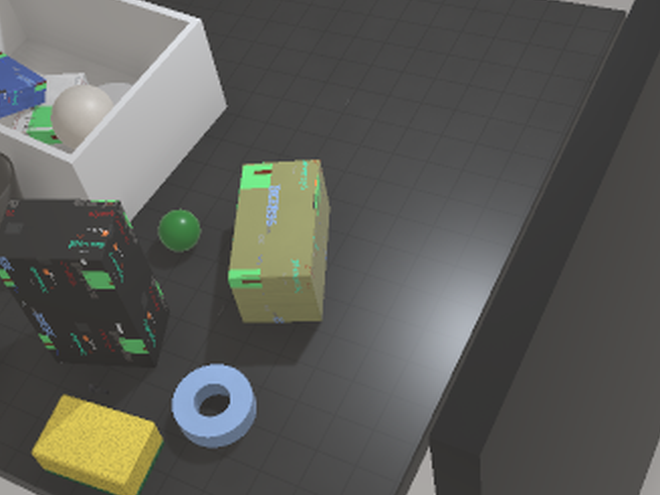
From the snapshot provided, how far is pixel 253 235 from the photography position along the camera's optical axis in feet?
2.987

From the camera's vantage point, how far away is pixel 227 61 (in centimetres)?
115.1

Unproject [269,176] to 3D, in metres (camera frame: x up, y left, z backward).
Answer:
(0.063, 0.054, -0.948)

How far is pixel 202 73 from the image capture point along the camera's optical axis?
1049 mm

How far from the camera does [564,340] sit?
50.5 centimetres

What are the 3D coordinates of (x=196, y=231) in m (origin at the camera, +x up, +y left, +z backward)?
(0.015, 0.124, -0.982)

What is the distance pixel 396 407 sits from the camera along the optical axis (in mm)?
873

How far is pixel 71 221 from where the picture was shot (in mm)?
822

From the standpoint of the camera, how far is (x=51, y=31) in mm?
1177

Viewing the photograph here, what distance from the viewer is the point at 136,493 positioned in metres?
0.844

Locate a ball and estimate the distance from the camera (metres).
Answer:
(79,114), 0.997 metres
